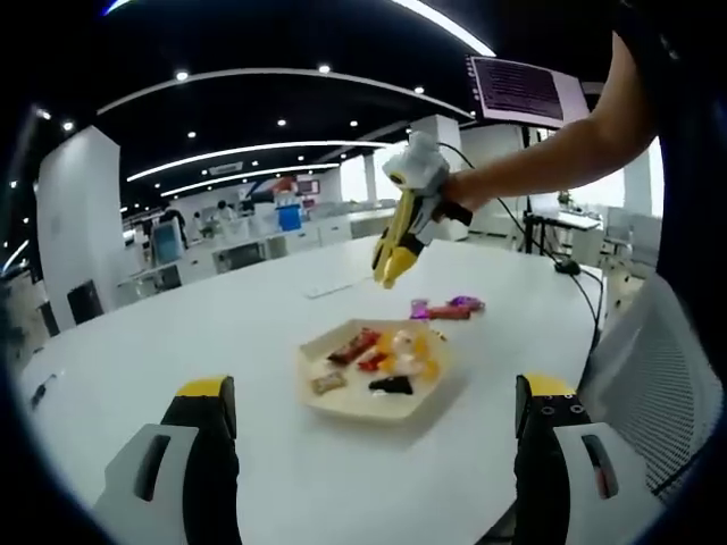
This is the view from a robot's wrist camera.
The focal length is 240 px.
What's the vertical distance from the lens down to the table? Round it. ~9 inches.
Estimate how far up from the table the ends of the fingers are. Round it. ~6 inches.
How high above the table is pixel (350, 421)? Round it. ~0 inches.
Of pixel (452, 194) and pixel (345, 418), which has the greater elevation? Pixel (452, 194).
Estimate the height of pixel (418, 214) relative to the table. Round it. ~8 inches.
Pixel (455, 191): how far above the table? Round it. ~9 inches.
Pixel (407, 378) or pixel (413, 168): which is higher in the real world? Pixel (413, 168).
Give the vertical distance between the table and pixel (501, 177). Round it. ~10 inches.
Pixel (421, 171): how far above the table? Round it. ~10 inches.
